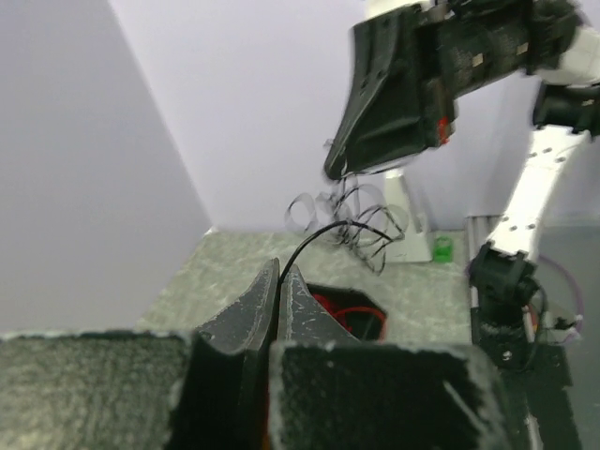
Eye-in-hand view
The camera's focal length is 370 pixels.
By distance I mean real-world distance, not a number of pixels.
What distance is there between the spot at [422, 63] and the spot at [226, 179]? 79 cm
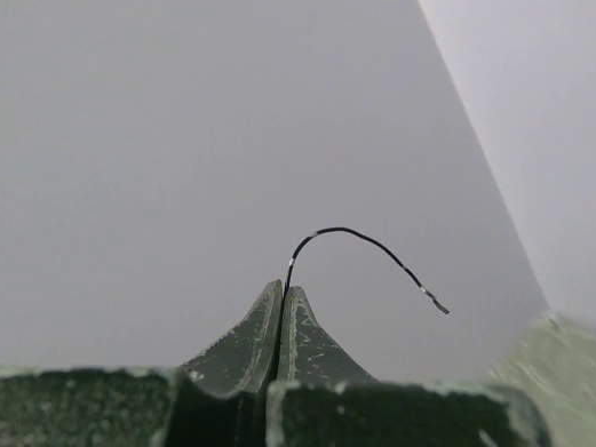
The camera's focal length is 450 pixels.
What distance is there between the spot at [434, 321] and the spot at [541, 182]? 32 cm
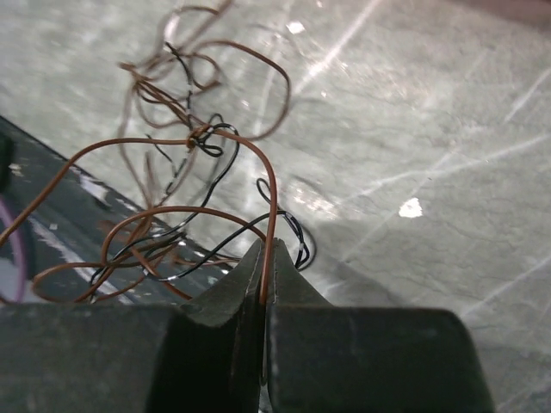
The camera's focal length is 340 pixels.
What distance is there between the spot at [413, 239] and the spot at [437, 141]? 4 cm
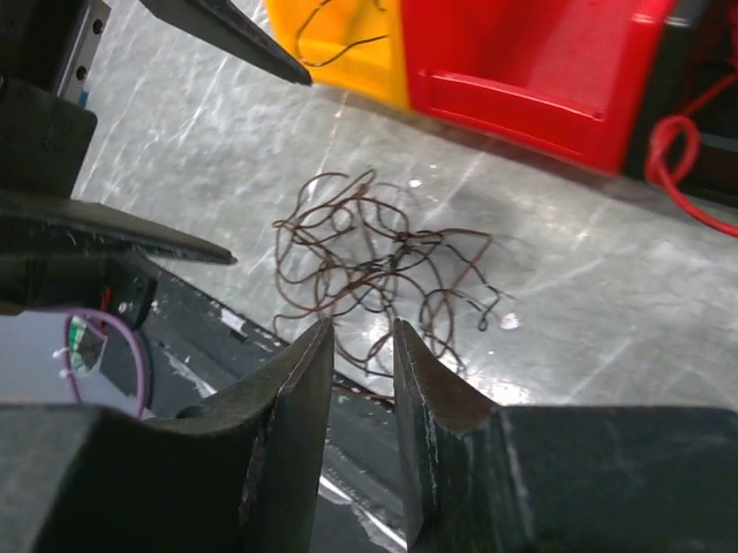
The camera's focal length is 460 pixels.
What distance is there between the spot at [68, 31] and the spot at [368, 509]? 28 cm
